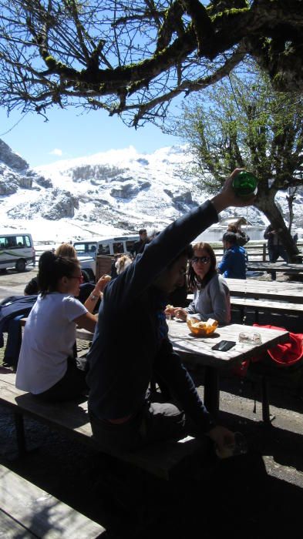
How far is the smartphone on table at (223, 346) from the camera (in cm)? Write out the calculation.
Opposite edges: (211, 348), (235, 342)
Real span ≈ 16.5 cm
Apparent span = √((235 - 211)² + (348 - 342)²) = 25 px
Focal length ≈ 450 px
Depth = focal length · real span / apparent span = 450 · 16.5 / 25 = 297.0 cm
